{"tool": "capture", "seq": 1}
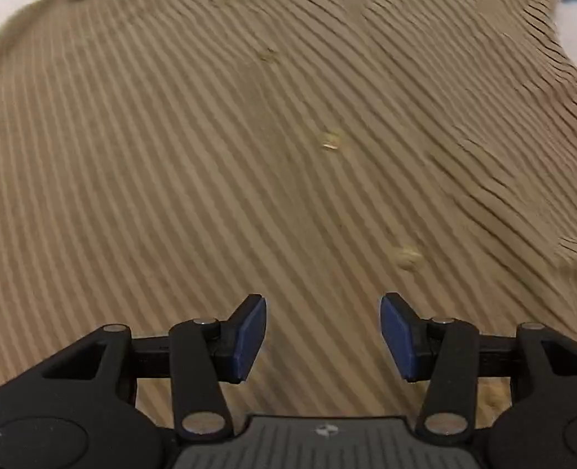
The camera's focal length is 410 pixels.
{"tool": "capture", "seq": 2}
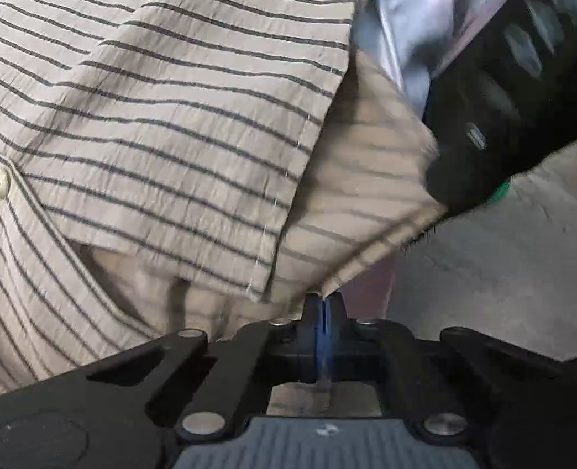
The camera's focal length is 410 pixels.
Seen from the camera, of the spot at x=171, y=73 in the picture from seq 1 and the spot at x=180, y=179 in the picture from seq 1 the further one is the spot at x=171, y=73 in the picture from seq 1.
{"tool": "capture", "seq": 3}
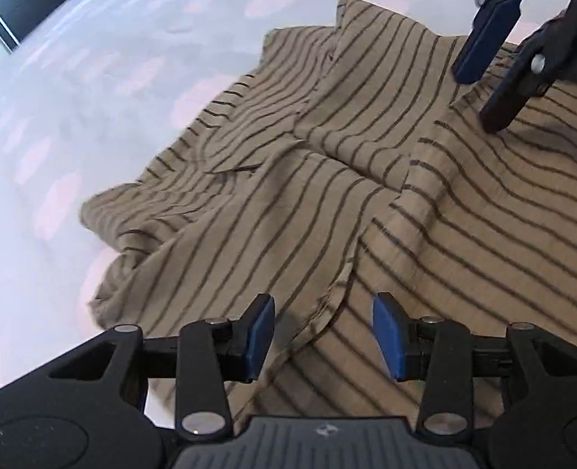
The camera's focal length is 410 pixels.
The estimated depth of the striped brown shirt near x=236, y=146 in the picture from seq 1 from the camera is 26.7 centimeters.
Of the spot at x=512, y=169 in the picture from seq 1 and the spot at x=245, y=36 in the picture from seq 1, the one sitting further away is the spot at x=245, y=36 in the picture from seq 1.
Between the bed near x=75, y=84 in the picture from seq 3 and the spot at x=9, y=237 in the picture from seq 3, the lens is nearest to the spot at x=9, y=237 in the picture from seq 3.
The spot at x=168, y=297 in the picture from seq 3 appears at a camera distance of 19.8 centimeters.
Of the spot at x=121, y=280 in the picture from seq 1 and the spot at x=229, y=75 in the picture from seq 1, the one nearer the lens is the spot at x=121, y=280 in the picture from seq 1.
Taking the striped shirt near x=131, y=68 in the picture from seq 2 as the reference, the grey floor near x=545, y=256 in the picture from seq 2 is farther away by 38.8 centimeters.
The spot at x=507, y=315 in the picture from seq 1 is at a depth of 22.1 centimeters.
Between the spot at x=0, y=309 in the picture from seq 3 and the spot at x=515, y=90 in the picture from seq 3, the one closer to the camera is the spot at x=515, y=90 in the picture from seq 3.
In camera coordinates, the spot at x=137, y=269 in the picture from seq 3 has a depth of 20.4 centimeters.
